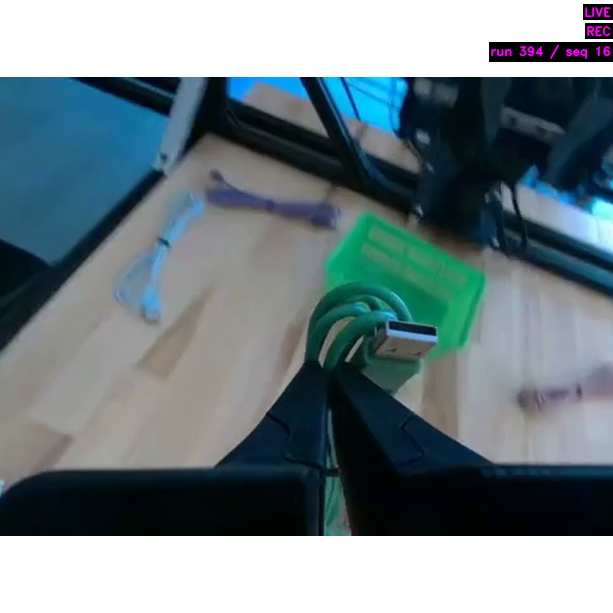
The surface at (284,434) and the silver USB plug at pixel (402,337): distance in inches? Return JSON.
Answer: {"result_in": 1.7}
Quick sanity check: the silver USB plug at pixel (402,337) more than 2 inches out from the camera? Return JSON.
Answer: {"result": true}
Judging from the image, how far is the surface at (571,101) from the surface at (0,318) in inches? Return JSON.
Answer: {"result_in": 18.4}
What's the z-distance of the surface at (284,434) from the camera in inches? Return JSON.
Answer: {"result_in": 2.6}
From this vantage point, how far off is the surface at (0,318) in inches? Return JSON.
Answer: {"result_in": 13.3}
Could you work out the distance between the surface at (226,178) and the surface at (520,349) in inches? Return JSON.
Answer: {"result_in": 16.1}
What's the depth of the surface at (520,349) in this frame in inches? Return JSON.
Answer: {"result_in": 18.9}
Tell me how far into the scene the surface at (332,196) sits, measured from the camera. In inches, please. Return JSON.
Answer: {"result_in": 21.9}
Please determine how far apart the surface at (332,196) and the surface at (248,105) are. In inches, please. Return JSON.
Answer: {"result_in": 7.6}
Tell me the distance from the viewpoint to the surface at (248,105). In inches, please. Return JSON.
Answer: {"result_in": 23.6}
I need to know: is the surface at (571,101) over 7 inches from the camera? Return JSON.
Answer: {"result": true}
